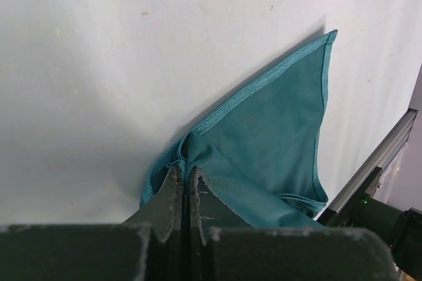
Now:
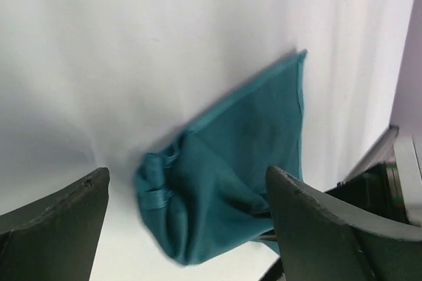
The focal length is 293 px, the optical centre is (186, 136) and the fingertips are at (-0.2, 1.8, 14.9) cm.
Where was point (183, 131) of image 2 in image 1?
[189, 132]
